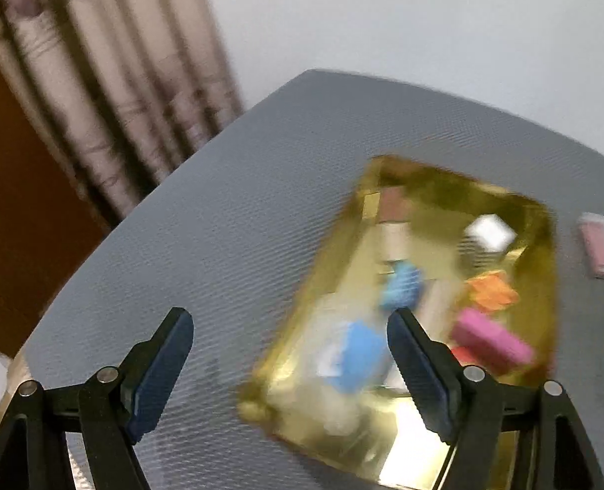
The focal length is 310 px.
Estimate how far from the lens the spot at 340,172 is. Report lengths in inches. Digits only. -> 12.9
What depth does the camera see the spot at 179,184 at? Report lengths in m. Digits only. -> 0.361
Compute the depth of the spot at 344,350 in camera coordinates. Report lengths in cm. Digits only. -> 19.1
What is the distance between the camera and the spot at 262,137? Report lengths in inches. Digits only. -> 15.6
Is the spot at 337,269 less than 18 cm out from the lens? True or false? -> False
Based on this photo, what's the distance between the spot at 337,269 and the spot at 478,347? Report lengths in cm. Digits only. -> 12.4
